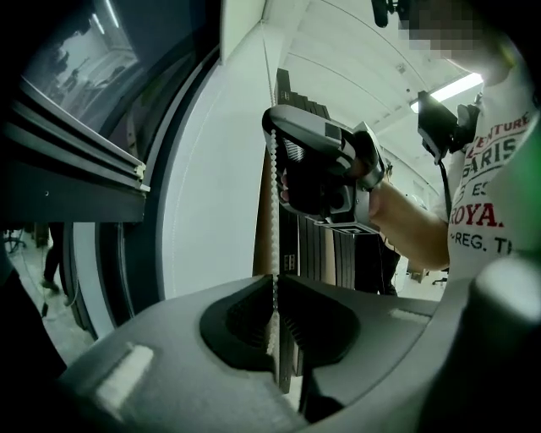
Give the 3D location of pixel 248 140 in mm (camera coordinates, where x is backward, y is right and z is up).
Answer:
(-325, -64, 207)

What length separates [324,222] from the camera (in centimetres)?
16.5

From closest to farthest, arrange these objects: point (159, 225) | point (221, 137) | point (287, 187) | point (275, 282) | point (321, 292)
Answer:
point (321, 292) → point (275, 282) → point (287, 187) → point (159, 225) → point (221, 137)

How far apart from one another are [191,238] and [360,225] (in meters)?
0.337

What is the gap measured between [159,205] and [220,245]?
7.09 inches

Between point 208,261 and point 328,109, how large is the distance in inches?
92.69

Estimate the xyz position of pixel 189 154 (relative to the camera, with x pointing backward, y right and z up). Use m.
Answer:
(-0.289, -0.220, 0.162)

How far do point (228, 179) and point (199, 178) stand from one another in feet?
0.245

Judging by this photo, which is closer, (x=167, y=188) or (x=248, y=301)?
(x=248, y=301)

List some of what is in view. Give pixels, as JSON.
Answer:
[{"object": "chain", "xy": [273, 212]}]

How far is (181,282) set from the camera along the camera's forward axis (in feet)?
0.865

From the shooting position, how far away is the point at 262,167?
33.4 centimetres

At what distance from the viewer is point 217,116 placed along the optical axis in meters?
0.308

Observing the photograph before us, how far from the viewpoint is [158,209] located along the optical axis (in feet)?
0.799

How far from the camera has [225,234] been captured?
301 mm

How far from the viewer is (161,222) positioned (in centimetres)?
25.9

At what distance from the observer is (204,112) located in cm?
29.8
